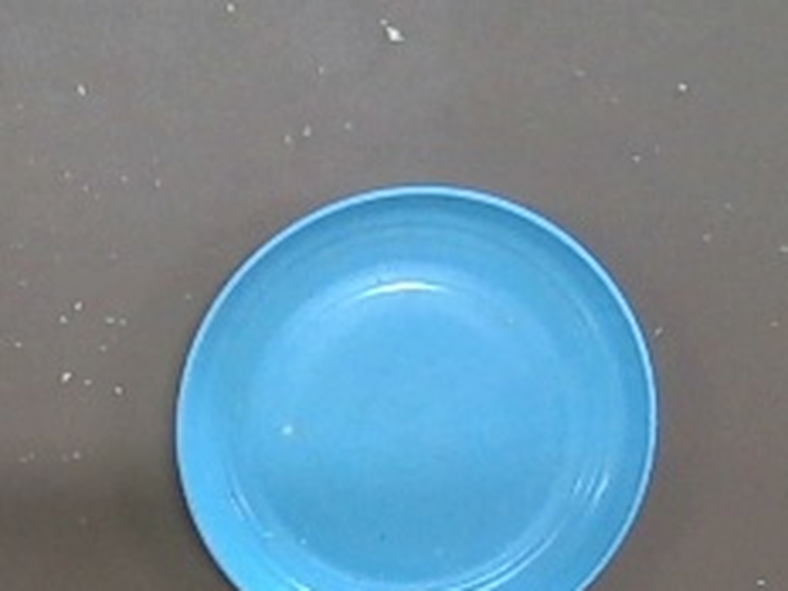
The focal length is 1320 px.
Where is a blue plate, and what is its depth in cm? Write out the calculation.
Position in the image: (412, 409)
Edges: (178, 424), (653, 424)
Size in the image = 653 - 178 = 475 px
True size: about 19.6 cm
Depth = focal length * true size / size in the image = 1320 * 19.6 / 475 = 54.5 cm
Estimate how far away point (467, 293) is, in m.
0.544
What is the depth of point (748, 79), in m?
0.540
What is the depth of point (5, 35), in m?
0.526
